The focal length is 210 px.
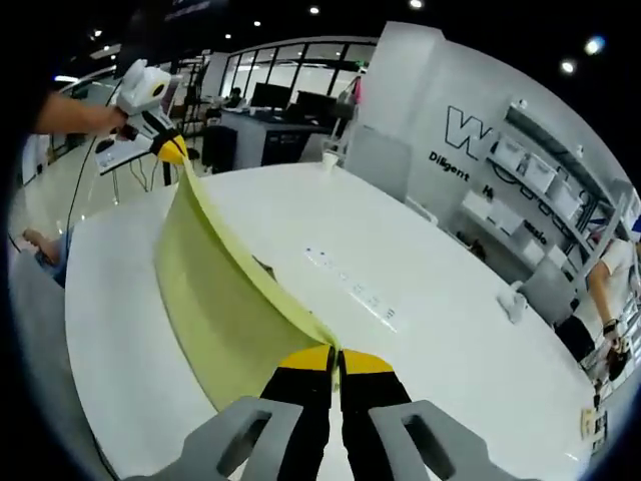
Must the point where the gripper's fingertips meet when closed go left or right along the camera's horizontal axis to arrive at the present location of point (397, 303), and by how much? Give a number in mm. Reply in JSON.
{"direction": "right", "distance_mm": 127}

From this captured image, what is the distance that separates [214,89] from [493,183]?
6.894m

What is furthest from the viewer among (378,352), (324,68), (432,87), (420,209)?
(324,68)

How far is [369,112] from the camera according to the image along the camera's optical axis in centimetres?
210.7

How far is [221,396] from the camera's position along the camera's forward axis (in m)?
0.179

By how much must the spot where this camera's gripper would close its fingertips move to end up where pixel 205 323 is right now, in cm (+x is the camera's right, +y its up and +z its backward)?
(-15.4, -2.6, -7.2)

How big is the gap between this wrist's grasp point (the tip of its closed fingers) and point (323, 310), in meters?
0.247

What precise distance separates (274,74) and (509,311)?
5.472 meters

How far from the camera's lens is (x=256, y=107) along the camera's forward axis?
2182 millimetres

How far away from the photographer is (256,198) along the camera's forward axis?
23.09 inches

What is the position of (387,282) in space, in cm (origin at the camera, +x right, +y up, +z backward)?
(12.6, -7.1, -47.4)

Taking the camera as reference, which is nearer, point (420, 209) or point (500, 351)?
point (500, 351)

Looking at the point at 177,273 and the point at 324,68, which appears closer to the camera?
the point at 177,273

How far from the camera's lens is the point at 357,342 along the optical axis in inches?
13.20

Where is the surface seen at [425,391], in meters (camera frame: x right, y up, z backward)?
(0.160, -0.242, -0.283)

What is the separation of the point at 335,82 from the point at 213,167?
2500 mm

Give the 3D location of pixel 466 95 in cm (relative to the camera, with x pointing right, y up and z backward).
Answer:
(148.8, 173.4, -152.2)

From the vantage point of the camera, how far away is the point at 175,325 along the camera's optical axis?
23.3 cm

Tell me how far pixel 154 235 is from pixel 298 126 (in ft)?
6.983

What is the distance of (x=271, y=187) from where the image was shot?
662 millimetres

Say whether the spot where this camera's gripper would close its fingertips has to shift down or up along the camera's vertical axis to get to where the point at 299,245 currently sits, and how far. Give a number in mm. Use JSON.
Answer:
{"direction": "up", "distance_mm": 70}

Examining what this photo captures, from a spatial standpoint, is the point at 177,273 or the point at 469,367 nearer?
the point at 177,273

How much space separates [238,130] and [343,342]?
256.1cm

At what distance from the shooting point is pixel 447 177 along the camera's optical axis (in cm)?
206.9

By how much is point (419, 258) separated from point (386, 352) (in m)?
0.352

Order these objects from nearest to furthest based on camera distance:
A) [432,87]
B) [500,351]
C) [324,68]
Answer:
[500,351] → [432,87] → [324,68]

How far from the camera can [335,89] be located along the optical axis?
2890 mm
